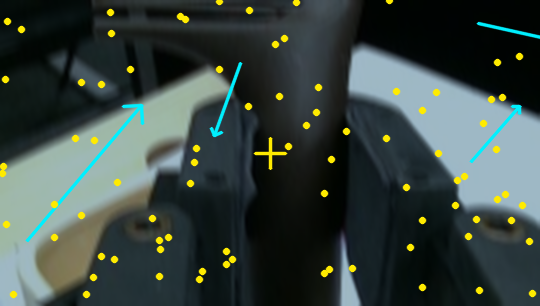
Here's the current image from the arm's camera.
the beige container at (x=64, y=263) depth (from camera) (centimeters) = 21.7
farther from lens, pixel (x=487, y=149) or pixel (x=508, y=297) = pixel (x=487, y=149)
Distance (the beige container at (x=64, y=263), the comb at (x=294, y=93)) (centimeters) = 15.7
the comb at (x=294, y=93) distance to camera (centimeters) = 9.7
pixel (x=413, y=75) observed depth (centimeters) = 55.3
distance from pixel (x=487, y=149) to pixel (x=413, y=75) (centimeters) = 12.3
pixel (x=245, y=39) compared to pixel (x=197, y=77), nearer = pixel (x=245, y=39)
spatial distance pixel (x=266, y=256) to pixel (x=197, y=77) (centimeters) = 46.9
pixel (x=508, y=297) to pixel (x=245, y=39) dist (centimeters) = 5.8
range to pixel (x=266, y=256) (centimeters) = 10.2
